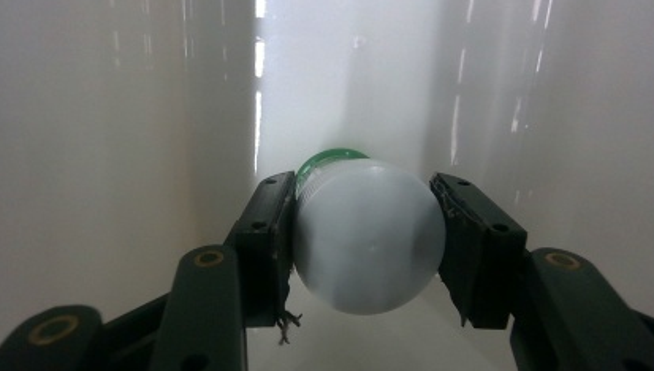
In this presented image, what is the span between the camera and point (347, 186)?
0.084 meters

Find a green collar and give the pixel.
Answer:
(328, 156)

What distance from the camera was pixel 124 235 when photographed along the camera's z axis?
176mm

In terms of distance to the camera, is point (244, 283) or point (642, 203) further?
point (642, 203)

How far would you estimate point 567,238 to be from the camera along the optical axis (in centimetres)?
16.6

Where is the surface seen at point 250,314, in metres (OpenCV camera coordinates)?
(-0.017, 0.029, 0.078)

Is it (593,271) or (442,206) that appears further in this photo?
(442,206)

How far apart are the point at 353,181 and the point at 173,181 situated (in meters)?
0.117

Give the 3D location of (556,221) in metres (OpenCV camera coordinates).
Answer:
(0.111, 0.017, 0.164)

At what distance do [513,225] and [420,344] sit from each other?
13.7 centimetres

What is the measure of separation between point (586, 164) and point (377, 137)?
97mm

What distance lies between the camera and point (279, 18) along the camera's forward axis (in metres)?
0.147

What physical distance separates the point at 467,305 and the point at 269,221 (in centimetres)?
4.9

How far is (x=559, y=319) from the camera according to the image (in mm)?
54

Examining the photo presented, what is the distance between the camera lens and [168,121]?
0.160 metres

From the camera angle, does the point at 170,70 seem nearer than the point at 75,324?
No

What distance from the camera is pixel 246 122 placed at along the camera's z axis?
15.9 centimetres

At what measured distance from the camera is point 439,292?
177 mm
